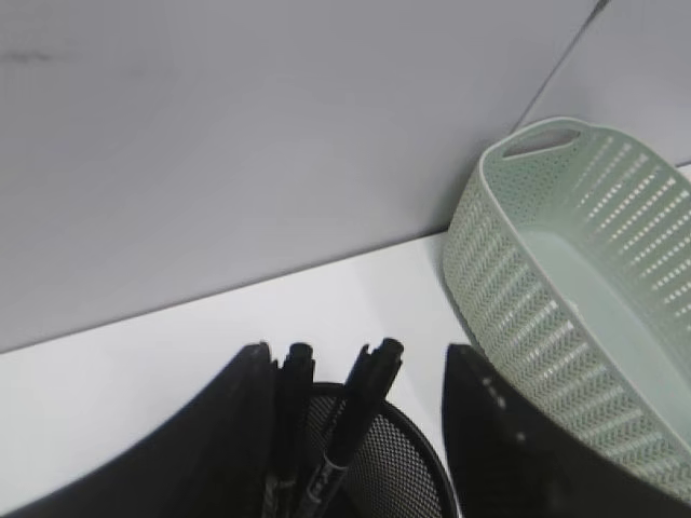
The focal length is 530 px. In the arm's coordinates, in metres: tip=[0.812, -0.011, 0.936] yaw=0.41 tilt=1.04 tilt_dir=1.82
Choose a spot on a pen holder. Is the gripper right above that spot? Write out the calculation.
Pen holder: pixel (396, 479)
Where the gripper would land: (297, 462)
Error right in the picture: about 0.035 m
Error up in the picture: about -0.002 m
Picture right, in the arm's axes = (cos(yaw), sin(yaw)) = (cos(0.41), sin(0.41)) = (0.917, 0.399)
Picture up, in the arm's axes = (-sin(yaw), cos(yaw)) = (-0.399, 0.917)
Move = error right * picture right + error up * picture up = 0.035 * (0.917, 0.399) + (-0.002) * (-0.399, 0.917) = (0.033, 0.012) m
Goal = tip + move = (0.812, -0.011) + (0.033, 0.012) = (0.845, 0.001) m
Distance to move = sqrt(0.033^2 + 0.012^2) = 0.035 m
Lined up (within 0.02 m)? 0.035 >= 0.02, so no
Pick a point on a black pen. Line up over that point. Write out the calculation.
Black pen: pixel (373, 375)
Where the gripper would land: (297, 462)
Error right in the picture: about 0.017 m
Error up in the picture: about 0.020 m
Picture right, in the arm's axes = (cos(yaw), sin(yaw)) = (cos(0.41), sin(0.41)) = (0.917, 0.399)
Picture up, in the arm's axes = (-sin(yaw), cos(yaw)) = (-0.399, 0.917)
Move = error right * picture right + error up * picture up = 0.017 * (0.917, 0.399) + 0.020 * (-0.399, 0.917) = (0.008, 0.025) m
Goal = tip + move = (0.812, -0.011) + (0.008, 0.025) = (0.820, 0.014) m
Distance to move = sqrt(0.008^2 + 0.025^2) = 0.026 m
Already lined up (within 0.02 m)? 0.026 >= 0.02, so no
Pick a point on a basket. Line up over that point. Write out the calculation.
Basket: pixel (567, 250)
Where the gripper would land: (297, 462)
Error right in the picture: about 0.208 m
Error up in the picture: about 0.187 m
Picture right, in the arm's axes = (cos(yaw), sin(yaw)) = (cos(0.41), sin(0.41)) = (0.917, 0.399)
Picture up, in the arm's axes = (-sin(yaw), cos(yaw)) = (-0.399, 0.917)
Move = error right * picture right + error up * picture up = 0.208 * (0.917, 0.399) + 0.187 * (-0.399, 0.917) = (0.116, 0.254) m
Goal = tip + move = (0.812, -0.011) + (0.116, 0.254) = (0.928, 0.243) m
Distance to move = sqrt(0.116^2 + 0.254^2) = 0.279 m
Already lined up (within 0.02 m)? 0.279 >= 0.02, so no
